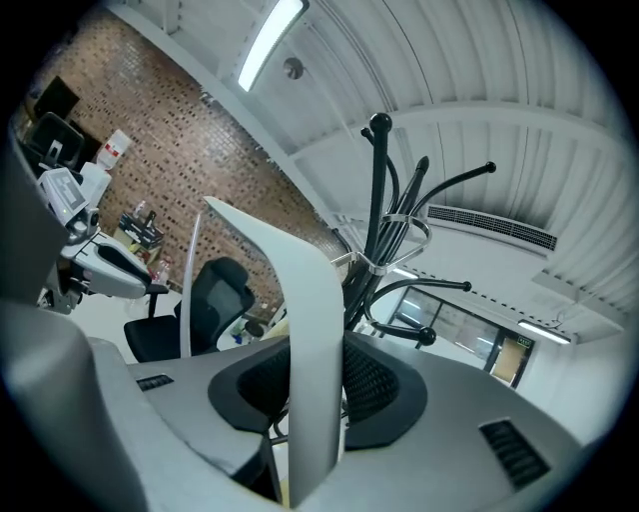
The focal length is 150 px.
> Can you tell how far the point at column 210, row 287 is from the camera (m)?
1.20 m
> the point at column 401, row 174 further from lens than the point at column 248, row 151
nope
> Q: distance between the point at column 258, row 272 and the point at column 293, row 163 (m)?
2.42 m
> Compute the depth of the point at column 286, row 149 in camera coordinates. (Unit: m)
2.72 m
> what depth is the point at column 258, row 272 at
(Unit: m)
3.12 m
